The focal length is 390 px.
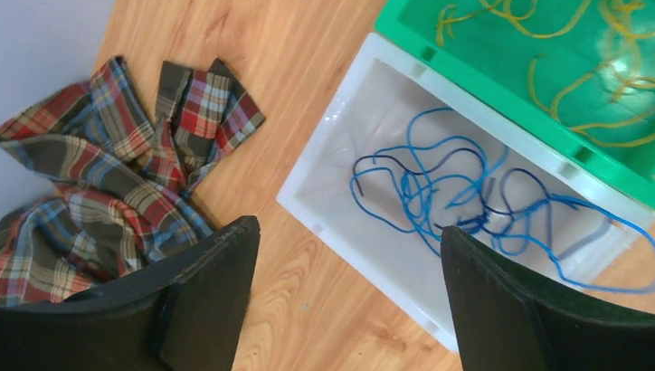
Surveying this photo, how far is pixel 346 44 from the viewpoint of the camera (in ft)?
0.986

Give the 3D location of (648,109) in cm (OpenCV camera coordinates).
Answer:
(18.8, -4.5, 21.5)

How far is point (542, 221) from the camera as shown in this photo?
24.9 cm

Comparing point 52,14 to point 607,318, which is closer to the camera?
point 607,318

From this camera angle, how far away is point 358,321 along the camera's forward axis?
1.097ft

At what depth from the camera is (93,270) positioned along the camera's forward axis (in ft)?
1.349

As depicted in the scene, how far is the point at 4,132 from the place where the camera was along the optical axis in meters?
0.412

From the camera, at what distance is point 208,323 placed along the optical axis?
10.3 centimetres

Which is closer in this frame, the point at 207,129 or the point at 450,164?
the point at 450,164

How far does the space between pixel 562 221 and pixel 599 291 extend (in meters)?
0.055

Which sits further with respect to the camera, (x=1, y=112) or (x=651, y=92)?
(x=1, y=112)

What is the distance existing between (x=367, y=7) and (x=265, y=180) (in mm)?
169

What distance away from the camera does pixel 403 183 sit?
294 millimetres

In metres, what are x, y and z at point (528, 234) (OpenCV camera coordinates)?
(0.136, 0.033, 0.255)

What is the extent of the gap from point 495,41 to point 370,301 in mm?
220

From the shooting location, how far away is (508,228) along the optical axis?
0.262 metres

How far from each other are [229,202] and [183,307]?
29.9 cm

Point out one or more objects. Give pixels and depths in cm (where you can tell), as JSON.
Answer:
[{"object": "green bin", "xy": [503, 87]}, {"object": "white bin", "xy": [322, 158], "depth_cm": 24.9}]
